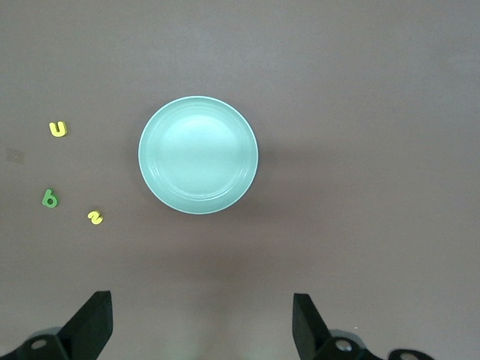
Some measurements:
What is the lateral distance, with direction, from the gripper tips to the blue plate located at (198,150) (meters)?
left by 0.033 m
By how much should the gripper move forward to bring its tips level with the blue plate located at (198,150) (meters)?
0.379 m
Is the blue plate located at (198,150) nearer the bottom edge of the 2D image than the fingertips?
no
